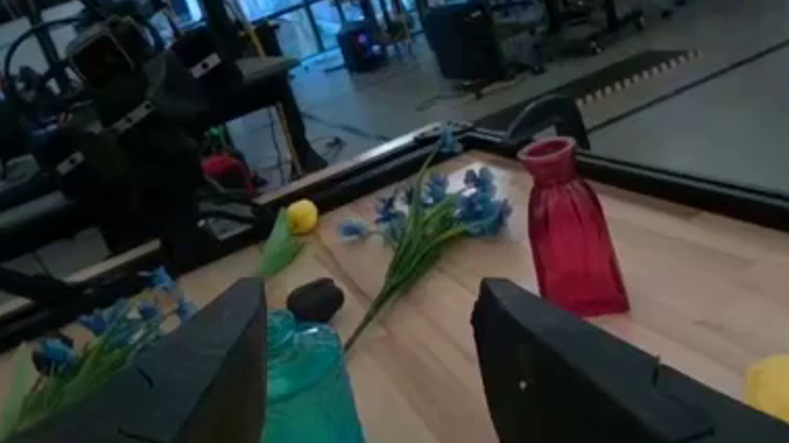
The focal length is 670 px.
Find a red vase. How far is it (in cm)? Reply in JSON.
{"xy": [578, 270], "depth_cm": 42.1}
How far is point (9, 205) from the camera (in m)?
1.141
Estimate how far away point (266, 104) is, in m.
1.150
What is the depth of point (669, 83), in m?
3.237
